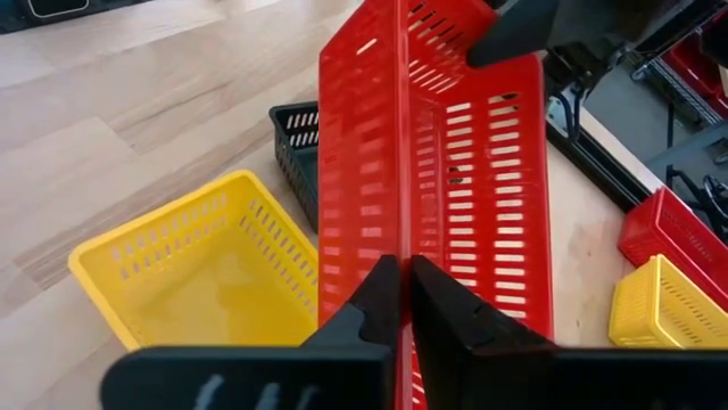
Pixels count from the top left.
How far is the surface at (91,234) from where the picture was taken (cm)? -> 23.8
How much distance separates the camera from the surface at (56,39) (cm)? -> 29.0
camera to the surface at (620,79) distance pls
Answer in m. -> 3.407
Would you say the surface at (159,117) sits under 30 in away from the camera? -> yes
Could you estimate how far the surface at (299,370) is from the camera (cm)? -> 3.5
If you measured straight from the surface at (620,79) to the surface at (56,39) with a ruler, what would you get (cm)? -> 421.0
